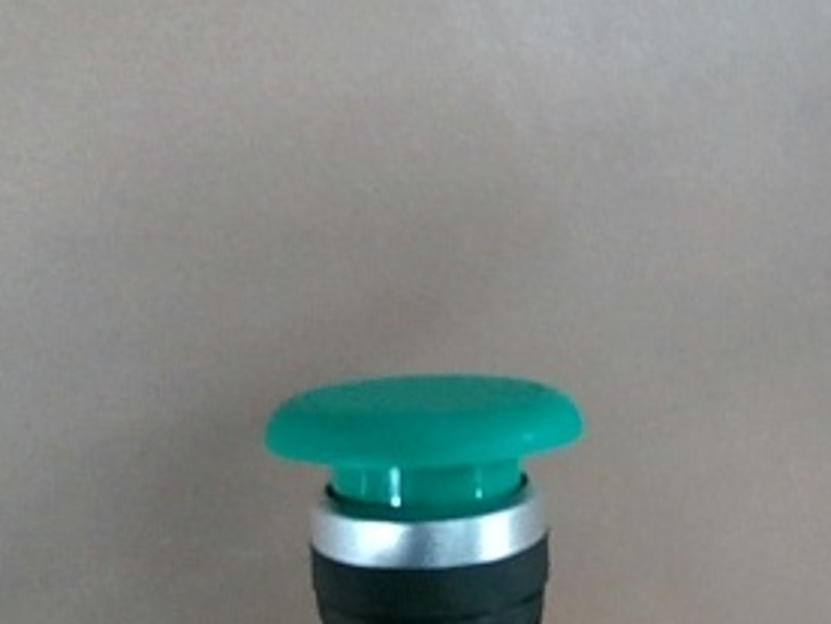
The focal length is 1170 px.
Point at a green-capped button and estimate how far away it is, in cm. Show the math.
Pixel: (420, 447)
Endpoints: (269, 446), (558, 446)
Size in the image = 558 - 269 = 289 px
Physical size: about 3.5 cm
Distance = focal length * physical size / size in the image = 1170 * 3.5 / 289 = 14.2 cm
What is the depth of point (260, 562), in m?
0.307
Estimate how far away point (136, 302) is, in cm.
29.0
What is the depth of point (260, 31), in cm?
27.6
